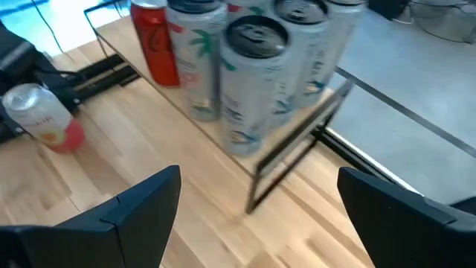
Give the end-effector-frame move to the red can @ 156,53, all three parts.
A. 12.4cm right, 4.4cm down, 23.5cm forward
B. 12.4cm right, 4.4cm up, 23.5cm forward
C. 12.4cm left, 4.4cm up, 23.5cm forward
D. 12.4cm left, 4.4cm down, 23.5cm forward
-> C.
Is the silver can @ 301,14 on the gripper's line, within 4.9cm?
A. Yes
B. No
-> B.
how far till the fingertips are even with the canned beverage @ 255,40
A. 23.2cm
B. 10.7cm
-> B.
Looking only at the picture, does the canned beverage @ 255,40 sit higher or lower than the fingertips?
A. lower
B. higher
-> B.
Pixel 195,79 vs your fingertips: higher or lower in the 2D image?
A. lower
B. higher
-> B.
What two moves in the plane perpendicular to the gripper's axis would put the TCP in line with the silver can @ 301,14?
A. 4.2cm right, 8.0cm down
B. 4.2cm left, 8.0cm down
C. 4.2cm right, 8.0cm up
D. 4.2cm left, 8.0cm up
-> C.
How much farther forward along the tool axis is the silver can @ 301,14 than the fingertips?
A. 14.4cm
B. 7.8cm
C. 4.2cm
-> A.
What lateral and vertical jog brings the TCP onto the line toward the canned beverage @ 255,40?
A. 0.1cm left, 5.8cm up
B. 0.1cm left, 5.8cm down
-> A.
